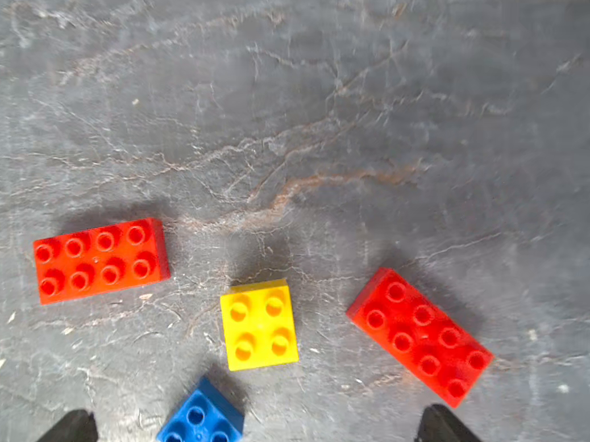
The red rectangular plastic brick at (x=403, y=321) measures 3.1 cm across.
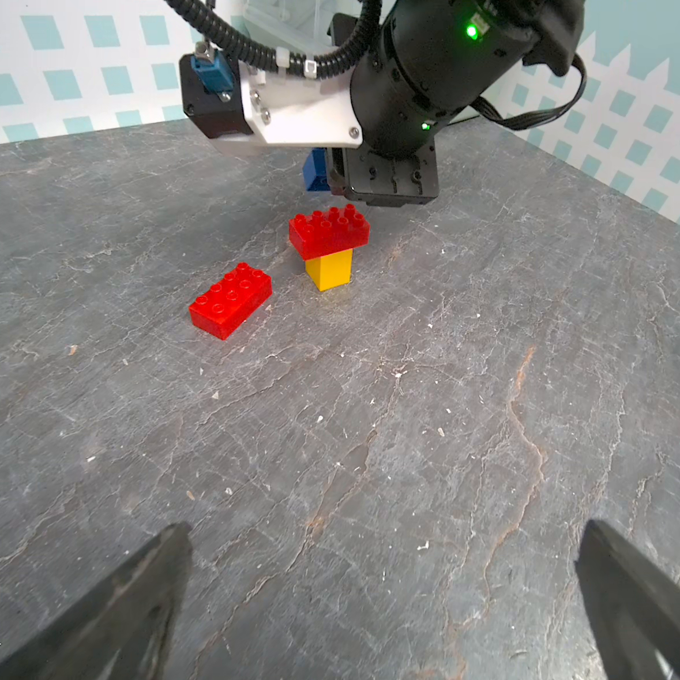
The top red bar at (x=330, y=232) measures 3.6 cm across.
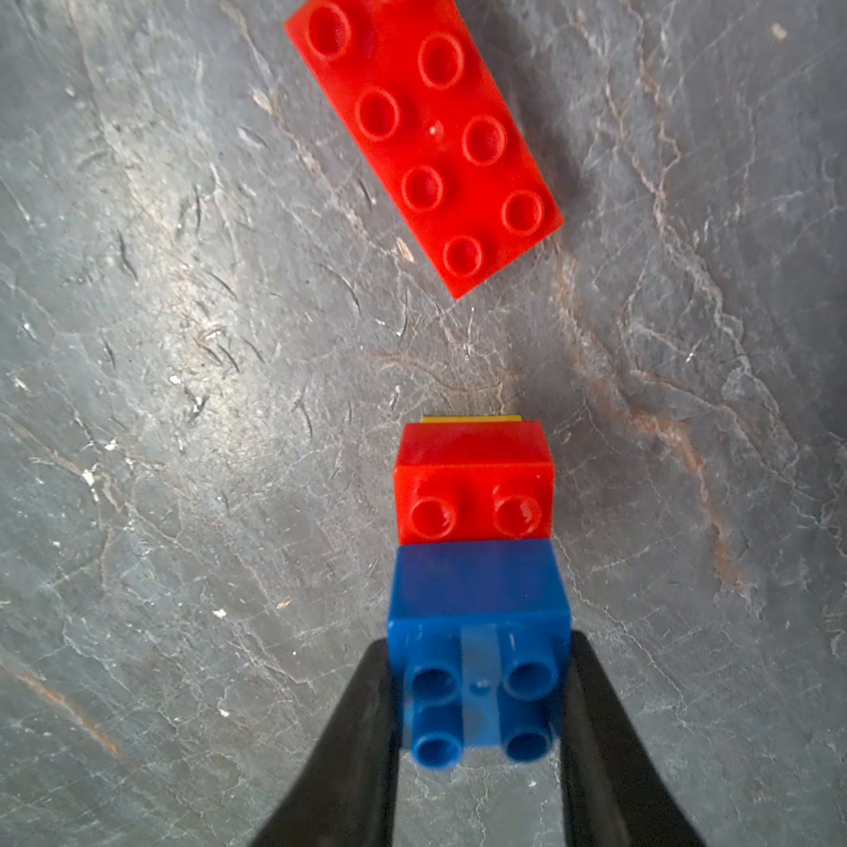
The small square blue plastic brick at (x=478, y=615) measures 3.1 cm across.
